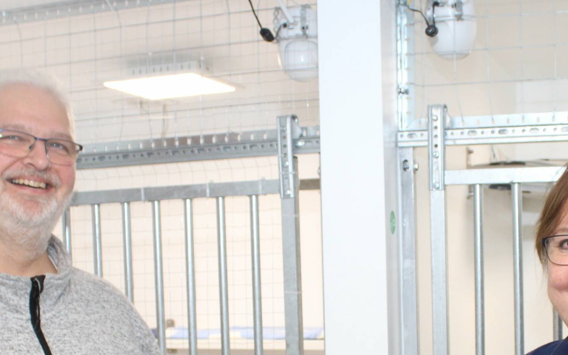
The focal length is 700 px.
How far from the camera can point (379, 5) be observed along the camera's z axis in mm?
2152

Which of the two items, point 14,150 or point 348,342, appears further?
point 348,342

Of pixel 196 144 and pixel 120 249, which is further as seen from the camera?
pixel 120 249

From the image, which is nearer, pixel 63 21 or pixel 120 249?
pixel 63 21

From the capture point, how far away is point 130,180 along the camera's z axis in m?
5.34

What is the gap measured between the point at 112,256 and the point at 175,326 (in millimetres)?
1024

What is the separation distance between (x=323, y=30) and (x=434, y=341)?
41.1 inches

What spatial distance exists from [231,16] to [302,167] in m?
1.74

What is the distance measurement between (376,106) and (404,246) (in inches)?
19.1

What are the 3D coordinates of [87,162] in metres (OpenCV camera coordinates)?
(-0.71, -0.05, 2.54)

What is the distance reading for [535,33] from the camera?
4.30 meters

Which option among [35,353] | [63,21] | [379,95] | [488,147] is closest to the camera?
[35,353]

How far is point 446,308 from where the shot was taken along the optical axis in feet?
6.98

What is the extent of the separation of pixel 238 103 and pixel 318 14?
10.7 ft

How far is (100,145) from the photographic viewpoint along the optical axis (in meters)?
2.54

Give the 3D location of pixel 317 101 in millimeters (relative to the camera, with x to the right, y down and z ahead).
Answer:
(152, -345, 3183)

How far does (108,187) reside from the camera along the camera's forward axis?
537 cm

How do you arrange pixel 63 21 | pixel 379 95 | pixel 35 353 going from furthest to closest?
pixel 63 21, pixel 379 95, pixel 35 353

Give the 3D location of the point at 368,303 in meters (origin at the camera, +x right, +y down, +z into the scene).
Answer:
(0.26, 0.39, 2.12)

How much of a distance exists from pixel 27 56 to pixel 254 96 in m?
1.61

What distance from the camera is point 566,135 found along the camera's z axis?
2052mm

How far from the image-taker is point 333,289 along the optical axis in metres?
2.17

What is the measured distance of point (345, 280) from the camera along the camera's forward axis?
2.16 meters
